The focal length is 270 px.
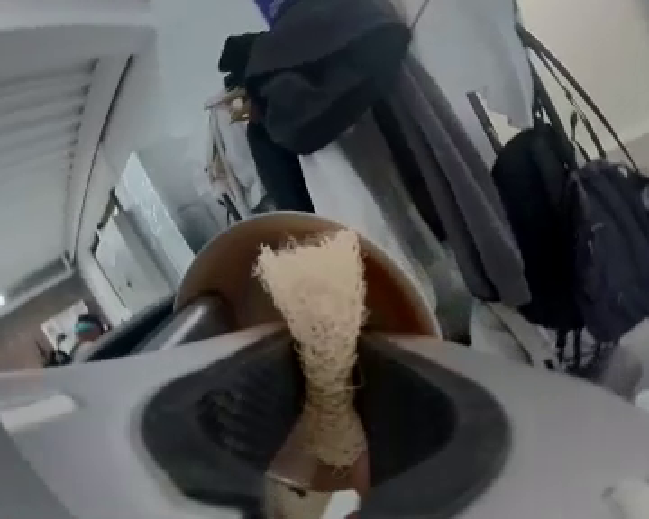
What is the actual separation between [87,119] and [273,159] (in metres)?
2.294

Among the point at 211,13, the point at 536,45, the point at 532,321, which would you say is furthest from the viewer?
the point at 211,13

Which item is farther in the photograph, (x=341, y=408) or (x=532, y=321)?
(x=532, y=321)

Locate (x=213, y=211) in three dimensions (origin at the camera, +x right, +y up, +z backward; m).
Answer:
(-0.524, 0.209, -1.214)

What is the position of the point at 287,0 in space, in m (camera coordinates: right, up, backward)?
(-0.112, 0.696, -0.522)

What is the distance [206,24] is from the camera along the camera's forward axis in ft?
2.827

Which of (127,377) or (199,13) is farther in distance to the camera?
(199,13)

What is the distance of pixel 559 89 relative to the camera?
0.409 m

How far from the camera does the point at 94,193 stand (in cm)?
245.6

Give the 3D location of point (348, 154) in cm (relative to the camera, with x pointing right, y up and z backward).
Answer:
(5.1, 21.9, -53.2)

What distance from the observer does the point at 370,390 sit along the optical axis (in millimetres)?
100

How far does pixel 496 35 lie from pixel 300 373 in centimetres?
64.3

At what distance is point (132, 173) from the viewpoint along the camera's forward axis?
3.471ft

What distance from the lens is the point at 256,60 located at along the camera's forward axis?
1.381 feet

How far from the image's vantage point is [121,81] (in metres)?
1.347

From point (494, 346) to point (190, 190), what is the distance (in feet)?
4.403

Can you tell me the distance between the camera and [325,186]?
1.770ft

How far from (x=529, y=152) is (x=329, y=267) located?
2.000 feet

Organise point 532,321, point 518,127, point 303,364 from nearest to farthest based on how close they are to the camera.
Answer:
point 303,364 → point 518,127 → point 532,321

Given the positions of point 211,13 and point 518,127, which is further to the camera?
point 211,13

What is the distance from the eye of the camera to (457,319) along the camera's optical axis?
1137mm

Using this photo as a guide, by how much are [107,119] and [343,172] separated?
2.282 meters

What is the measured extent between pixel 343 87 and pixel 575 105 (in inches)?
21.97
